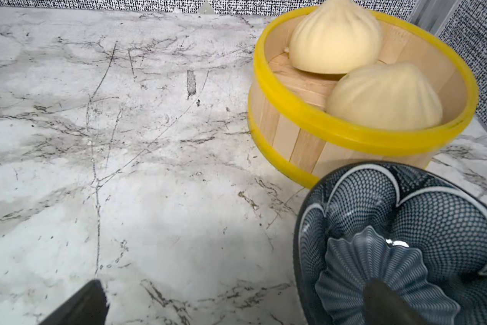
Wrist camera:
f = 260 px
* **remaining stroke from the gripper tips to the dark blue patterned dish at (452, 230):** 4.0 centimeters
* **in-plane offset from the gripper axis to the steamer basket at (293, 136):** right by 4.0 centimeters, then up by 1.7 centimeters
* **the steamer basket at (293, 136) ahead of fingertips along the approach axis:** 10.2 centimeters
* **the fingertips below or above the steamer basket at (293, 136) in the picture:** below
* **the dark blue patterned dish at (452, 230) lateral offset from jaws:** right by 11.2 centimeters
